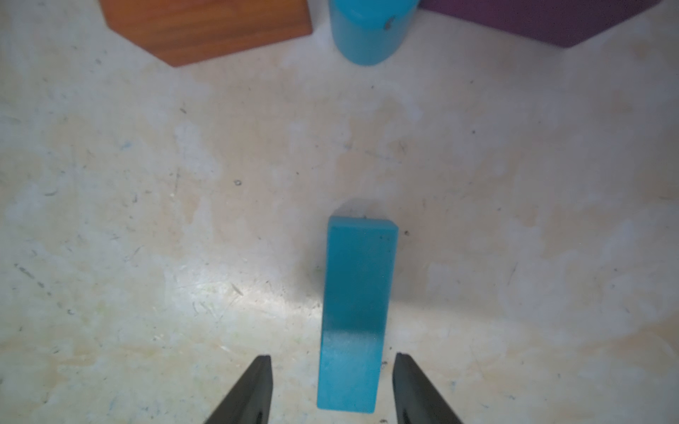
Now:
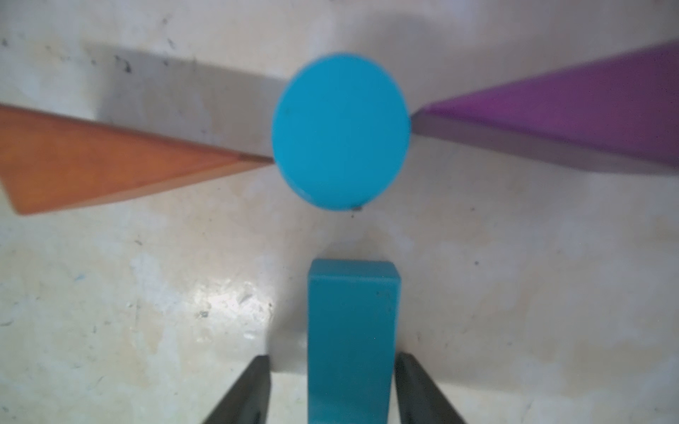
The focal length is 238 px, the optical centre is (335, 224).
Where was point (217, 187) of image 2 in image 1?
[257, 58]
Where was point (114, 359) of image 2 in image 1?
[151, 230]
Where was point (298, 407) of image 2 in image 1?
[316, 274]
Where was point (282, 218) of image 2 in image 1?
[312, 89]
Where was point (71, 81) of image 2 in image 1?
out of view
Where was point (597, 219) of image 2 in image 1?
[571, 92]
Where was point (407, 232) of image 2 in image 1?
[417, 103]
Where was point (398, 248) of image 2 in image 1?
[409, 118]
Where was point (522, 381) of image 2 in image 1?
[508, 245]
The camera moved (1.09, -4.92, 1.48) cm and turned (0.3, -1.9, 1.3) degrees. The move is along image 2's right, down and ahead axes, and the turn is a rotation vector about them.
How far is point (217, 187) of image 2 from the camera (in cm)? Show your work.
In image 1: (257, 58)
Lens distortion: small, but non-square pixels can throw off triangulation
Estimated depth ≈ 8.2 cm
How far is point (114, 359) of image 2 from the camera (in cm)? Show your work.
In image 1: (151, 230)
Lens distortion: small, but non-square pixels can throw off triangulation
Estimated depth ≈ 10.2 cm
